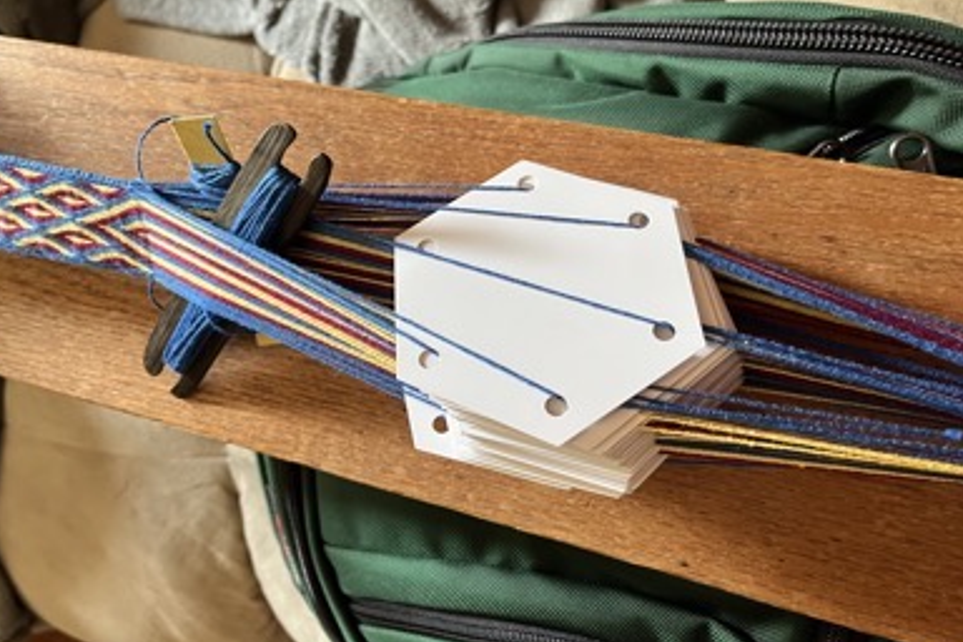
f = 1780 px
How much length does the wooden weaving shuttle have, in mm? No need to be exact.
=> roughly 91 mm
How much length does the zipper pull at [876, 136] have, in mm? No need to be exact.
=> roughly 40 mm
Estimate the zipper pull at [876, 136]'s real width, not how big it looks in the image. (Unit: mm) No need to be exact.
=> roughly 13 mm
